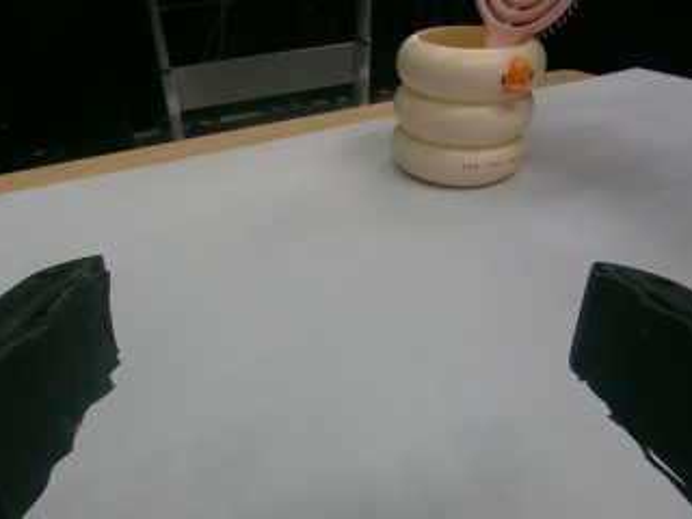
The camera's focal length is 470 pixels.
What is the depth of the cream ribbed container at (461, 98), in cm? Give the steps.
Physical size ≈ 9.4 cm
Edges: (398, 90), (528, 122)
Size in the image = √((528 − 398)² + (122 − 90)²) = 134 px
Depth = focal length × physical size ÷ size in the image = 470 × 9.4 ÷ 134 = 33.0 cm
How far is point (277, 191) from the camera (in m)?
0.362
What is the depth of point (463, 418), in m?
0.194
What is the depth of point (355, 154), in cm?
41.1
